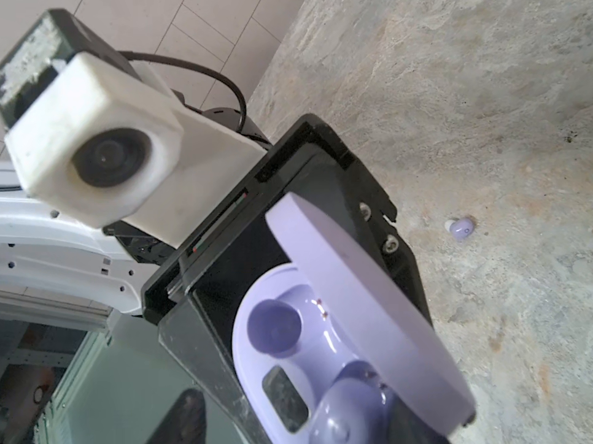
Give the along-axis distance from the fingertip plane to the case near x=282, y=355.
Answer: 2.0 cm
